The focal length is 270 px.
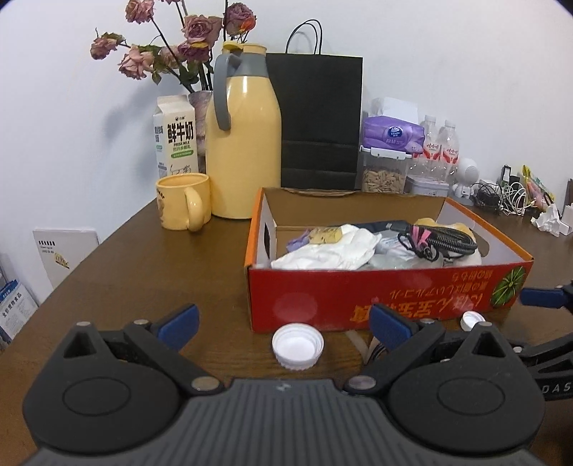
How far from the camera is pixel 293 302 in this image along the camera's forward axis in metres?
0.21

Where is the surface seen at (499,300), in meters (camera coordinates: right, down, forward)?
(0.251, 0.072, 0.232)

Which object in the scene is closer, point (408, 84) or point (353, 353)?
point (353, 353)

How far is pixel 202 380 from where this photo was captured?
0.199 ft

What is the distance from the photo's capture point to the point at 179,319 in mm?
112

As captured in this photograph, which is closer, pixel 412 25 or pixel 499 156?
pixel 412 25

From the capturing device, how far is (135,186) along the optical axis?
0.70m

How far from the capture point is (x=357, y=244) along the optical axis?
26.3 cm

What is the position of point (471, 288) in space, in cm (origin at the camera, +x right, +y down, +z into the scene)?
(18.6, 4.8, 21.6)

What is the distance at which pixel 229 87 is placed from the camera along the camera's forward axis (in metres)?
0.38

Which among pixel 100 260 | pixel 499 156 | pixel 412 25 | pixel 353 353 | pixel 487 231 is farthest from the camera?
pixel 499 156

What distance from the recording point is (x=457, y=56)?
0.51 m

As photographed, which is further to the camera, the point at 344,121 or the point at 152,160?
the point at 152,160

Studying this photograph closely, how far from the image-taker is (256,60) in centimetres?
37.9

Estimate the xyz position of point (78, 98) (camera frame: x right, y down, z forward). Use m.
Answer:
(-0.655, -0.450, 0.569)

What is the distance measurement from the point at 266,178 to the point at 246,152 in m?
0.06

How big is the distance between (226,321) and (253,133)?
11.83 inches

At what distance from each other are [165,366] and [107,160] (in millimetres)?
836

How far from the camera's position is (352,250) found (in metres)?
0.25

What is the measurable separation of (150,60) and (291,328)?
1.699 ft

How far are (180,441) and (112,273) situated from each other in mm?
336

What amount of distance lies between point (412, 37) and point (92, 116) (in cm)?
95.0

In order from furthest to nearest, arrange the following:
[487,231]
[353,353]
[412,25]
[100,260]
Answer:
[412,25] > [100,260] > [487,231] > [353,353]
